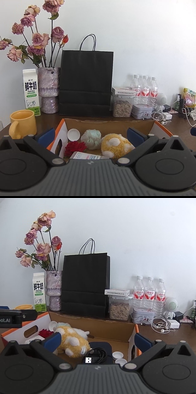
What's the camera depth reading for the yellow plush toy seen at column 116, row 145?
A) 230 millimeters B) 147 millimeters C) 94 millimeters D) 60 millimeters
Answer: A
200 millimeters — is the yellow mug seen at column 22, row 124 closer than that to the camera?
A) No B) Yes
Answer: A
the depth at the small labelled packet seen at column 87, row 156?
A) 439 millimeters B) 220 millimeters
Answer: B
